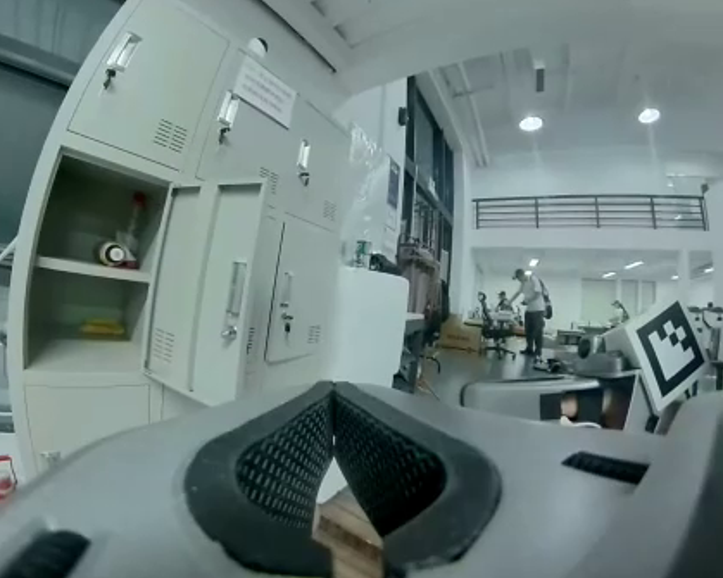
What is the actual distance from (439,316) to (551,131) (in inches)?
198.67

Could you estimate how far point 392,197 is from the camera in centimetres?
237.0

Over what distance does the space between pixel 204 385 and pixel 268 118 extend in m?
0.715

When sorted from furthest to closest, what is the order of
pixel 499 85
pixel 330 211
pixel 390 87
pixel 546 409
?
pixel 499 85, pixel 390 87, pixel 330 211, pixel 546 409

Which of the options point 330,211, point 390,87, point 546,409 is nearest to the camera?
point 546,409

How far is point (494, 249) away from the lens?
5.563 m

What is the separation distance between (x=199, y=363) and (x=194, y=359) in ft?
0.043

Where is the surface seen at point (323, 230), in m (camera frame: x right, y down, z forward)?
(-0.133, -0.207, 0.895)

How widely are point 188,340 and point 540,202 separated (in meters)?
6.504

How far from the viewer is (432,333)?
7.533ft

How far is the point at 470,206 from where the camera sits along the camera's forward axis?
559.4 cm

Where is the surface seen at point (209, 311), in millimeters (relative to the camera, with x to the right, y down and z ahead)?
(-272, 46, 426)

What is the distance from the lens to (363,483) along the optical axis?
85 mm

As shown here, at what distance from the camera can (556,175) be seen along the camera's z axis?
4685 mm

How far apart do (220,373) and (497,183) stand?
649.6 centimetres

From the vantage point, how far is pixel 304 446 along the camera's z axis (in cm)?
8.0

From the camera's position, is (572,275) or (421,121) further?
(572,275)

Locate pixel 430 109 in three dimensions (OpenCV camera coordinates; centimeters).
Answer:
(139.7, -334.6, 422.4)

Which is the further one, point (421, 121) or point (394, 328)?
point (421, 121)

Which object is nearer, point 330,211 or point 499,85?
point 330,211

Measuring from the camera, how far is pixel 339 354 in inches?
39.25

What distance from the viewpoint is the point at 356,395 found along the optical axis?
9.6cm

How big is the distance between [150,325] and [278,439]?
570mm
